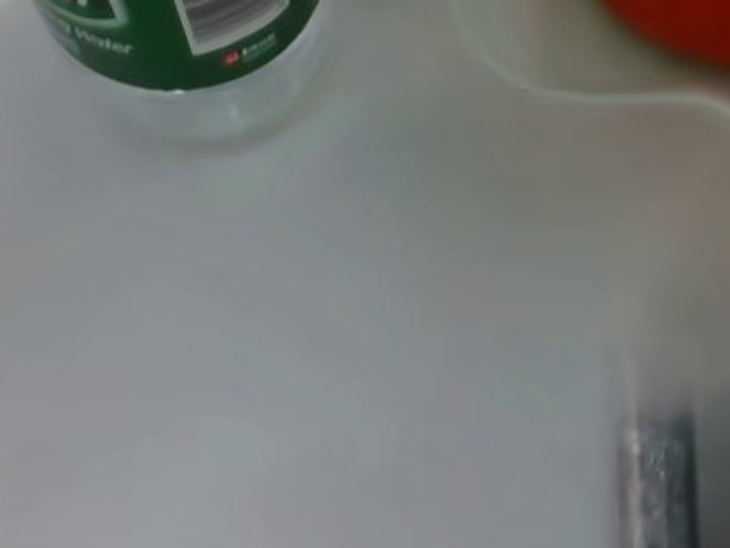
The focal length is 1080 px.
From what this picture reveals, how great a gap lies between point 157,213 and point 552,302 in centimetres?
8.6

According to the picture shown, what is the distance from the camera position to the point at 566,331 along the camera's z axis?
8.68 inches

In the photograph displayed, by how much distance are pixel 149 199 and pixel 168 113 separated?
2.2 centimetres

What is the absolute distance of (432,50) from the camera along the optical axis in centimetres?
24.5

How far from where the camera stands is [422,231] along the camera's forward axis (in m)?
0.229

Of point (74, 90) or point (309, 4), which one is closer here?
point (309, 4)

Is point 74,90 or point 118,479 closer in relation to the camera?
point 118,479

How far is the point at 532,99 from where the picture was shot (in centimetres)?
23.9

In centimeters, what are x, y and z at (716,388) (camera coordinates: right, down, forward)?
(7.0, 2.3, 21.5)

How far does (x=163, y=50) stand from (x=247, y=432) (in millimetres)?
75

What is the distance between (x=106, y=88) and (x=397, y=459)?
0.307ft

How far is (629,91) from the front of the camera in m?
0.238

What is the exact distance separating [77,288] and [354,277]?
0.058 m

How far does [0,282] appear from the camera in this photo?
22.8 centimetres

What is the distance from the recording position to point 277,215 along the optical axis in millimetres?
231

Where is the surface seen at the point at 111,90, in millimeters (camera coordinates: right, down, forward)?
(-50, -37, 217)

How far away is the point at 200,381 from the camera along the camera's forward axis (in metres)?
0.219

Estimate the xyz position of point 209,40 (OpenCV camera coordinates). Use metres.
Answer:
(-0.028, -0.042, 0.196)

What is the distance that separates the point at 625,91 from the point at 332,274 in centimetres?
7.6

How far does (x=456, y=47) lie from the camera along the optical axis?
0.803ft
